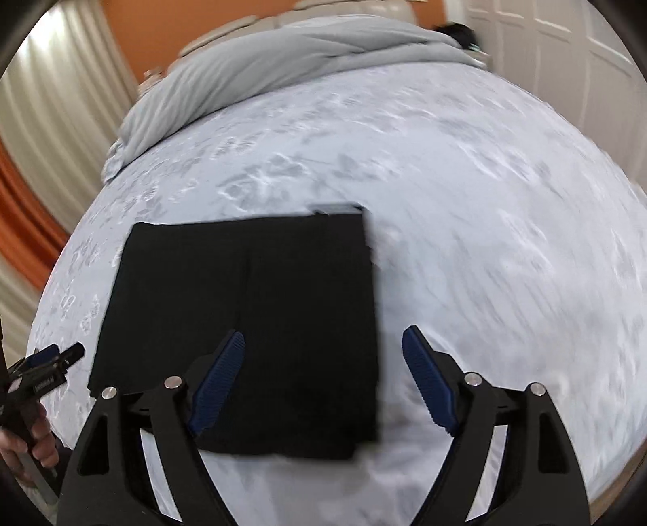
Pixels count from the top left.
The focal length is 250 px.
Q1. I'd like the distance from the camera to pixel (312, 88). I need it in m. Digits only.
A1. 0.628

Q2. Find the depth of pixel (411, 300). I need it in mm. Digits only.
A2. 187

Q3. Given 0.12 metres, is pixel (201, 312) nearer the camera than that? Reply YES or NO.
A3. NO

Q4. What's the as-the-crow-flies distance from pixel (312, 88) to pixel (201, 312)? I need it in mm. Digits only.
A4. 722

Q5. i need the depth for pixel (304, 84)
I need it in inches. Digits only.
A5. 26.9

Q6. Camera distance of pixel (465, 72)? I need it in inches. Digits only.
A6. 21.5

